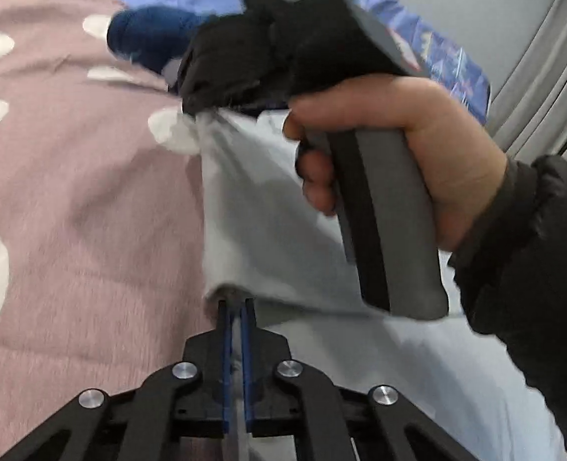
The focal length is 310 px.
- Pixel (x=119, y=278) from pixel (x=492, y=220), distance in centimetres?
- 15.2 cm
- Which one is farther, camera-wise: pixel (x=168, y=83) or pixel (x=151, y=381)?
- Pixel (x=168, y=83)
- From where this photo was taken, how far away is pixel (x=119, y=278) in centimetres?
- 11.5 cm
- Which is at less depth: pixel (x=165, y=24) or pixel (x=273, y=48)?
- Pixel (x=273, y=48)
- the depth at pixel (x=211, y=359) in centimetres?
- 8.1 cm
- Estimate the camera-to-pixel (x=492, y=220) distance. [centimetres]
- 9.7 cm
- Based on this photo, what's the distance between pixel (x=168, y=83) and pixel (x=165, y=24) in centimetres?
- 7.0 cm
